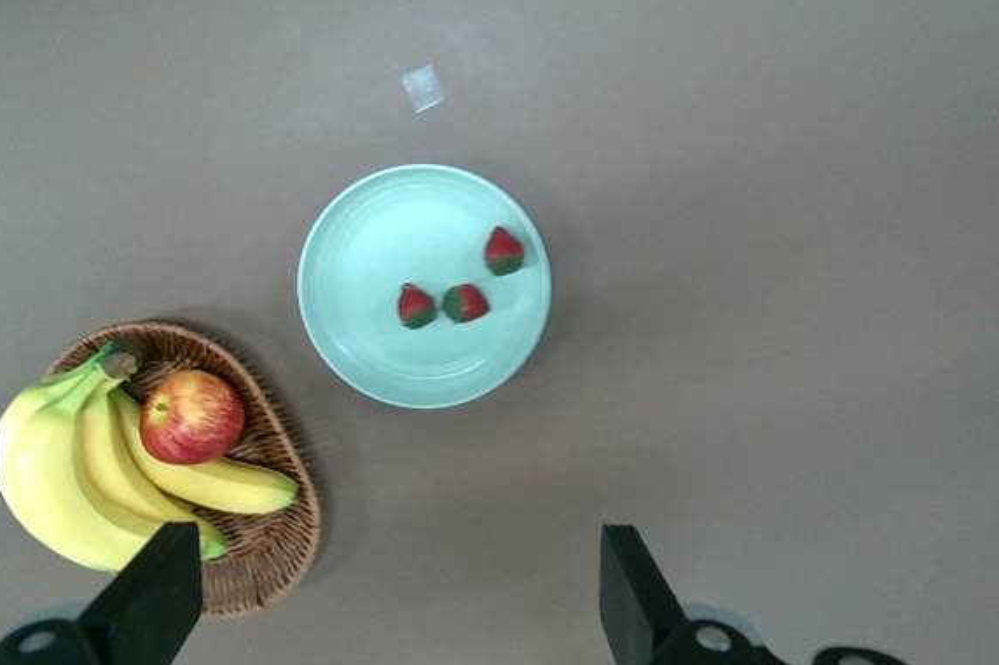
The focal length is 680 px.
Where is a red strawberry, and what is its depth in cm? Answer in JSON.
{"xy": [465, 302], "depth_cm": 52.7}
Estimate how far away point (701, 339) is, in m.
0.561
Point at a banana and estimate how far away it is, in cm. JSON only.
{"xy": [233, 486], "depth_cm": 55.0}
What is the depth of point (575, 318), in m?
0.561
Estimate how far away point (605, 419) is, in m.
0.579
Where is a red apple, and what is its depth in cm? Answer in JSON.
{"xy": [192, 416], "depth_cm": 50.9}
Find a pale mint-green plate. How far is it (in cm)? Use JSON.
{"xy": [414, 224], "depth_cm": 54.4}
